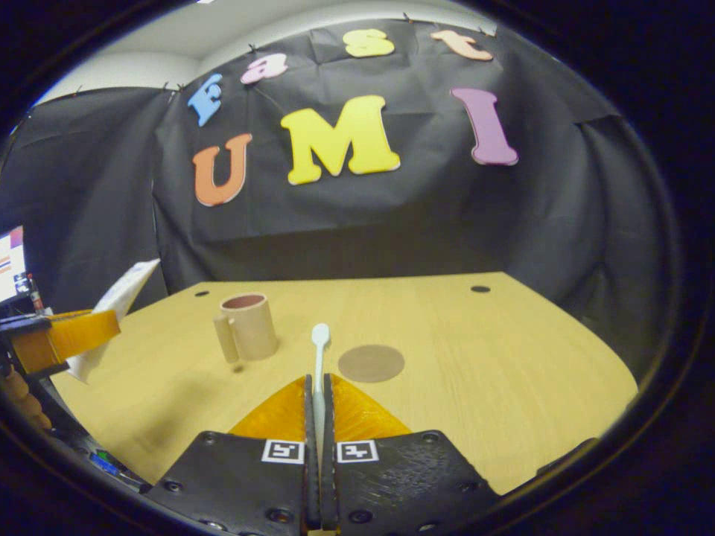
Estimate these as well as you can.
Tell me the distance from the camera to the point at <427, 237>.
69.0 cm

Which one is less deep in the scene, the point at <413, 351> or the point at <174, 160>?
the point at <413, 351>

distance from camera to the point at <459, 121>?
54.6 cm

